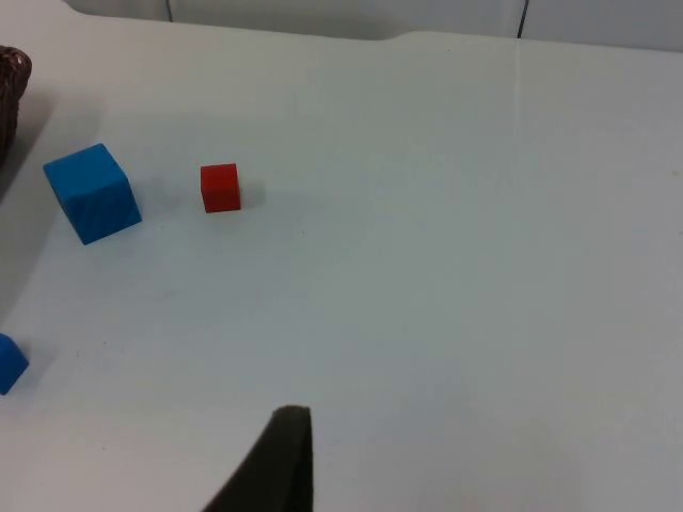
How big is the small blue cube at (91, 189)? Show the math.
Real size ≈ 6.6 cm
Opposite edges: (76, 153), (110, 232)
Size in pixels = √((110 − 76)² + (232 − 153)²) = 86 px
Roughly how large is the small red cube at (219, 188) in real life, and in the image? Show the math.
Real size ≈ 3.7 cm
Opposite edges: (217, 166), (222, 210)
Size in pixels = √((222 − 217)² + (210 − 166)²) = 44 px
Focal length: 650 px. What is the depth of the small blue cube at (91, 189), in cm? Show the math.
Distance = focal length × real size ÷ size in pixels = 650 × 6.6 ÷ 86 = 49.9 cm
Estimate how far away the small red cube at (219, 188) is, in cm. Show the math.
Distance = focal length × real size ÷ size in pixels = 650 × 3.7 ÷ 44 = 54.7 cm
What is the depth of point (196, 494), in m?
0.40
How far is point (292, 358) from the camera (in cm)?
45.8
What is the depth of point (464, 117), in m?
0.64
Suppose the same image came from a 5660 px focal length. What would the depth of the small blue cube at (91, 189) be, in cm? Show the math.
Distance = focal length × real size ÷ size in pixels = 5660 × 6.6 ÷ 86 = 434.4 cm
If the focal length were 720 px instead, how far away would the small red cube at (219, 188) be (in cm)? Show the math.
Distance = focal length × real size ÷ size in pixels = 720 × 3.7 ÷ 44 = 60.5 cm
